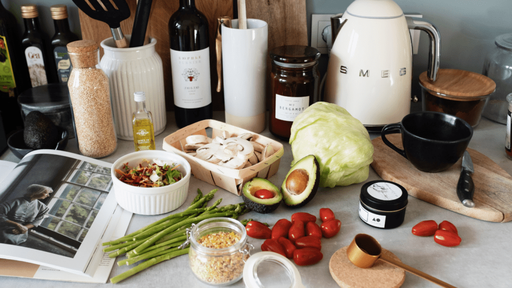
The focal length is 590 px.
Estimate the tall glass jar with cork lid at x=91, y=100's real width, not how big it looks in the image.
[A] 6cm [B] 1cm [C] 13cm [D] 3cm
A
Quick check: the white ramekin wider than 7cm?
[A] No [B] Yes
B
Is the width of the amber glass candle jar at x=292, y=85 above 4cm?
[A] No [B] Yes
B
